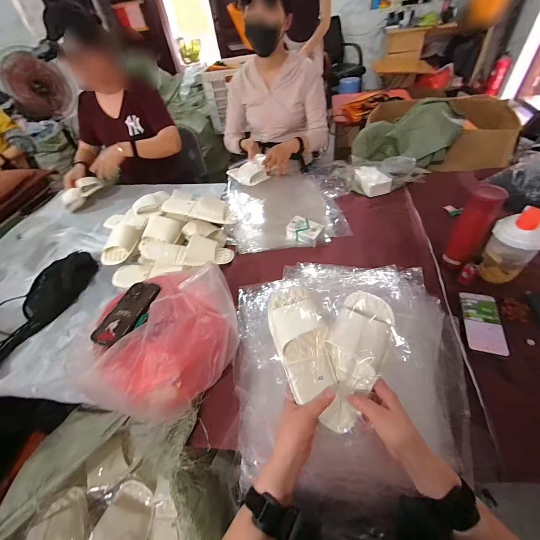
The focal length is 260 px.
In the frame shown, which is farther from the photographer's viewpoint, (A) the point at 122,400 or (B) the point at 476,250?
(B) the point at 476,250

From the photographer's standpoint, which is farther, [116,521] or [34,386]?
[34,386]

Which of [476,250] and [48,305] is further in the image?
[48,305]

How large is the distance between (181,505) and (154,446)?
0.112 m

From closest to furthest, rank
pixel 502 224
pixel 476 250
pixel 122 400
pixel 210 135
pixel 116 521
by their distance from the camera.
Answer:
pixel 122 400, pixel 116 521, pixel 502 224, pixel 476 250, pixel 210 135

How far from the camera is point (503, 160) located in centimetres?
140.6

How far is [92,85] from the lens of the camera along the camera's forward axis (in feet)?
3.988

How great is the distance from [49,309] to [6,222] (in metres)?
0.745

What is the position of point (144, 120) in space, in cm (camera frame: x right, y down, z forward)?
(-60.9, -72.7, 126.8)

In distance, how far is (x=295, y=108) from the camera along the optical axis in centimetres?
117.9

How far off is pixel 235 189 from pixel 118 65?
2.377ft

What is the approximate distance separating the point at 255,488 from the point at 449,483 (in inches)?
10.35

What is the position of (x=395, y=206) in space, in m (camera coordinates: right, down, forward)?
(0.472, -0.238, 0.981)

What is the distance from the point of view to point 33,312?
75.3 cm

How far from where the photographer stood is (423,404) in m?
0.494

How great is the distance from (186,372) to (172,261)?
0.405m

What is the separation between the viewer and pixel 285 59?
108.2cm

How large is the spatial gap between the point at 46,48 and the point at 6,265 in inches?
32.33

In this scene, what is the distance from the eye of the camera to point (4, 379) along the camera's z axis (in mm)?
639

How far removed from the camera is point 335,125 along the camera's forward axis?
8.059ft

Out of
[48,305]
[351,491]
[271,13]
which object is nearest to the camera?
[351,491]

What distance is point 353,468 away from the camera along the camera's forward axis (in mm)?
435

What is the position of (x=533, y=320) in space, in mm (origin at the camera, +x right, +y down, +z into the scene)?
(595, 115, 590)
